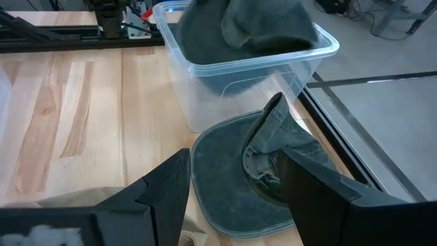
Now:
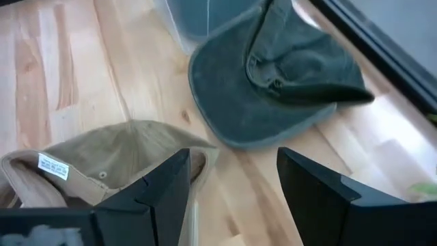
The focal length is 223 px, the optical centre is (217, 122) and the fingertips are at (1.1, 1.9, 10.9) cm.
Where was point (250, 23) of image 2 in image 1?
[253, 121]
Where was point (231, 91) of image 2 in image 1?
[226, 175]
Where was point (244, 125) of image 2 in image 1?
[232, 212]
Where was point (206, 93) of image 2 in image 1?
[203, 173]
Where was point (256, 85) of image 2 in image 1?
[249, 175]
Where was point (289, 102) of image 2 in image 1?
[275, 198]
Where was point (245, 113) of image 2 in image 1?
[235, 200]
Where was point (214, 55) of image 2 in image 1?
[217, 140]
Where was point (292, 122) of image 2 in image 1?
[277, 218]
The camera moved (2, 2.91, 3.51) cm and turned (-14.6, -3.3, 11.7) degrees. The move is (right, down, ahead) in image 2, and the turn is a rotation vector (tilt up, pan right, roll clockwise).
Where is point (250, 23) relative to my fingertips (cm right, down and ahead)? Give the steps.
Match in image 1: (253, 121)
Lens distortion: small
Without the rotation = (253, 121) rotated by (14.6, 3.3, -11.7) degrees = (261, 54)
Shift in y = 54 - 23 = 31 px
Pixels from centre = 54 - 122 = -68 px
Depth = (focal length * move down - pixels from centre * move ahead) / shift = (223 * 2.91 - (-68) * 3.51) / 31 = (648.93 - (-238.68)) / 31 = 887.61 / 31 = 28.6 cm
Right of the camera = (x - centre x) * depth / focal length = (250 - 217) * 28.6 / 223 = 4.2 cm
Down from the camera = (y - centre y) * depth / focal length = (23 - 122) * 28.6 / 223 = -12.7 cm
From the fingertips = (right, down, depth) - fingertips = (4.2, -12.7, 28.6) - (1.1, 1.9, 10.9) = (3.1, -14.6, 17.7) cm
Would the fingertips close on that exact spot? no
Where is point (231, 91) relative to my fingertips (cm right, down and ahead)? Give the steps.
Match in image 1: (226, 175)
Lens distortion: small
Without the rotation = (226, 175) rotated by (14.6, 3.3, -11.7) degrees = (243, 114)
Shift in y = 114 - 91 = 23 px
Pixels from centre = 114 - 122 = -8 px
Depth = (focal length * move down - pixels from centre * move ahead) / shift = (223 * 2.91 - (-8) * 3.51) / 23 = (648.93 - (-28.08)) / 23 = 677.01 / 23 = 29.4 cm
Right of the camera = (x - centre x) * depth / focal length = (231 - 217) * 29.4 / 223 = 1.8 cm
Down from the camera = (y - centre y) * depth / focal length = (91 - 122) * 29.4 / 223 = -4.1 cm
From the fingertips = (right, down, depth) - fingertips = (1.8, -4.1, 29.4) - (1.1, 1.9, 10.9) = (0.7, -6.0, 18.5) cm
Would the fingertips close on that exact spot? no
